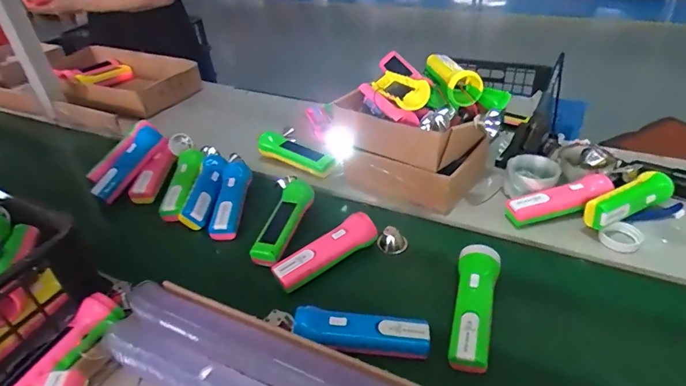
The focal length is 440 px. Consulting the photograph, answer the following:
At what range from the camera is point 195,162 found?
32.25 inches

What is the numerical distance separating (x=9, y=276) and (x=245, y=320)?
0.836 ft

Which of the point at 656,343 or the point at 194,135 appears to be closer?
the point at 656,343

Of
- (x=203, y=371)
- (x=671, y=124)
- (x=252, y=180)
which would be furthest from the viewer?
(x=671, y=124)

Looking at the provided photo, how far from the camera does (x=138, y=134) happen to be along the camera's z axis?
2.717ft

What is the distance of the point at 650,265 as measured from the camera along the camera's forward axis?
60.6 centimetres

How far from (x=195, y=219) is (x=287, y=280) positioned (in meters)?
0.210

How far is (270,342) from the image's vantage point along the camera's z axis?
18.79 inches

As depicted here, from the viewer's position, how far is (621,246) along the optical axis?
63.0 centimetres

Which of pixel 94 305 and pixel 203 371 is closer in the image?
pixel 203 371

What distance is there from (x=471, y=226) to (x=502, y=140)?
13.64 inches

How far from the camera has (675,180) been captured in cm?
71.8

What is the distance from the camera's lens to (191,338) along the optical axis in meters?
0.496

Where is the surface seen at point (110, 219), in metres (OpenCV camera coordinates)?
(-0.448, 0.052, 0.843)

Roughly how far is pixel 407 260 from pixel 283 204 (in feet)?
0.755

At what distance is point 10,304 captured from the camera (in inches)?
19.23

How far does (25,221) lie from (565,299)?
75.3 cm

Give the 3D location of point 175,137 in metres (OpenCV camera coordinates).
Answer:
(-0.318, -0.106, 0.832)

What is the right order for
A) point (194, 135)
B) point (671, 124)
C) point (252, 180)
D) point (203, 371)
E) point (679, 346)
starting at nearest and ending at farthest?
point (203, 371) → point (679, 346) → point (252, 180) → point (194, 135) → point (671, 124)

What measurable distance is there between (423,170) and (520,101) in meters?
1.047

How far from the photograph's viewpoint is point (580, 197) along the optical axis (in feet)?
2.205

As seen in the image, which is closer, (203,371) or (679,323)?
(203,371)

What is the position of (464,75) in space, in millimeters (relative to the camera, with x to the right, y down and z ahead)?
(190, -182, 680)
